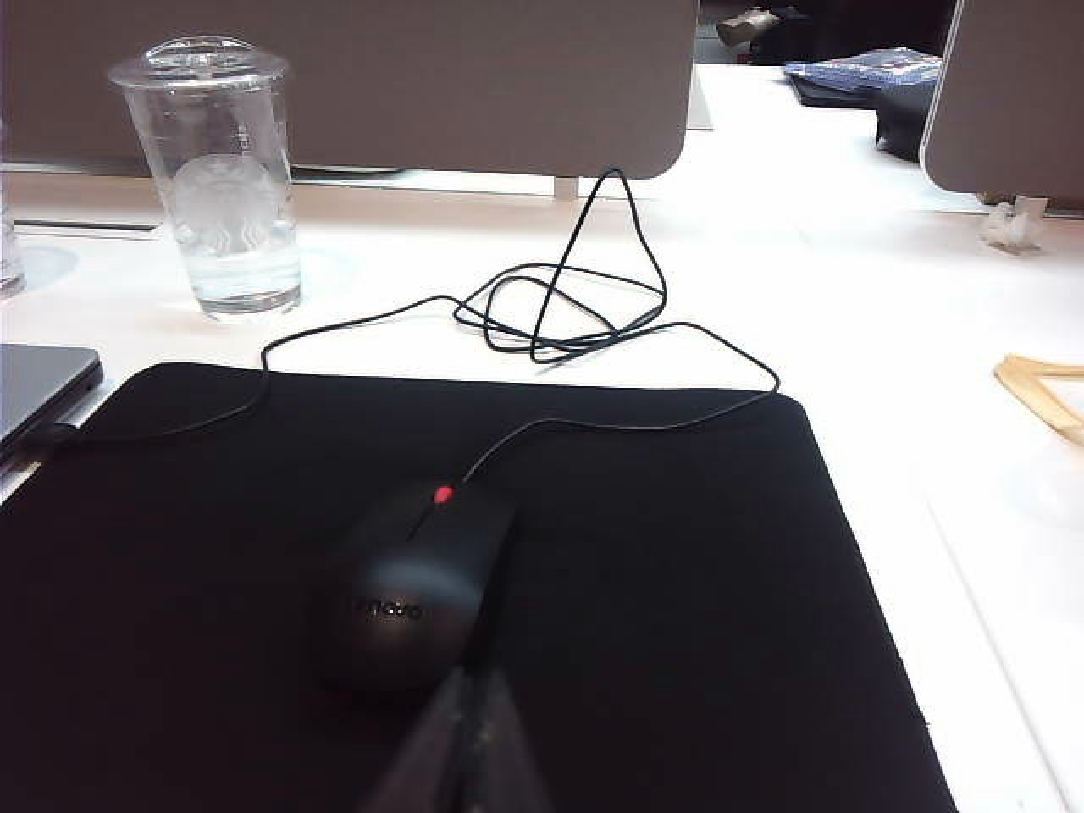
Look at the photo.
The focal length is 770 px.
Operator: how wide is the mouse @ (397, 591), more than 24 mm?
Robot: Yes.
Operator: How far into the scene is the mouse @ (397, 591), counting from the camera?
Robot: 255 mm.
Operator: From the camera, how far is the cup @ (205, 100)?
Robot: 408 mm.
